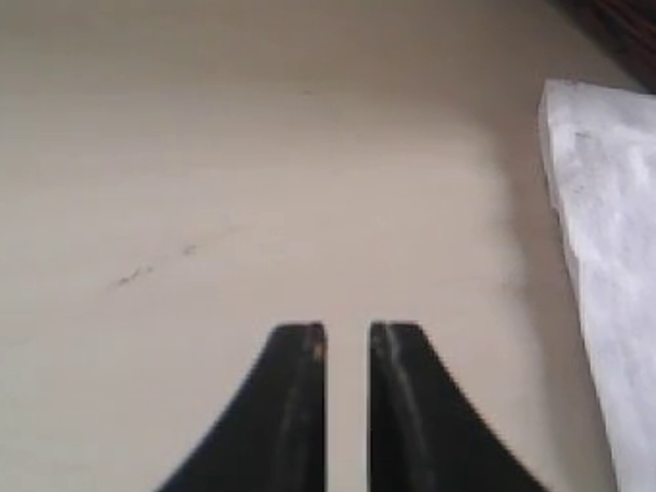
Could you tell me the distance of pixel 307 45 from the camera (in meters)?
0.517

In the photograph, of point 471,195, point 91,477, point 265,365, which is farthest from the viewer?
point 471,195

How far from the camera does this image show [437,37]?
1.723 ft

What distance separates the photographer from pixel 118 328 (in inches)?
14.10

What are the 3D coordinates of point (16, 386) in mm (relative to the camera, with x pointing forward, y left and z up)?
(339, 107, -48)

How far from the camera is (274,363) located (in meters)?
0.105

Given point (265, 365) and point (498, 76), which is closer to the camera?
point (265, 365)

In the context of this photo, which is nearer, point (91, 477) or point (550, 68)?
point (91, 477)

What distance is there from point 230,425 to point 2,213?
0.343 m

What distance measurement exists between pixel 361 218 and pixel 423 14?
192 mm

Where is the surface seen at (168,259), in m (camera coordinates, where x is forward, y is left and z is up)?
(0.386, 0.064, -0.005)

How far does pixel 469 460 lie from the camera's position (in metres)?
0.086

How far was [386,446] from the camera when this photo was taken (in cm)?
10.6

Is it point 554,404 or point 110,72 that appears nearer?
point 554,404

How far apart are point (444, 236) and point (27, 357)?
0.552 ft

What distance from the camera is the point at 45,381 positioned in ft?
1.115

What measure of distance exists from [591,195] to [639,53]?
0.381 ft

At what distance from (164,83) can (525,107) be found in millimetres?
185

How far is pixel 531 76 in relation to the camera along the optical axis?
493 mm

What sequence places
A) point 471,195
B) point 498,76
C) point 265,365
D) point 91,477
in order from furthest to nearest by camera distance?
1. point 498,76
2. point 471,195
3. point 91,477
4. point 265,365

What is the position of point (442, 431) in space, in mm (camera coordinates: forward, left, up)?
(91, -11, -17)

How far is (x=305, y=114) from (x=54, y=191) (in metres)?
0.125

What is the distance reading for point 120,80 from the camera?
1.605 ft
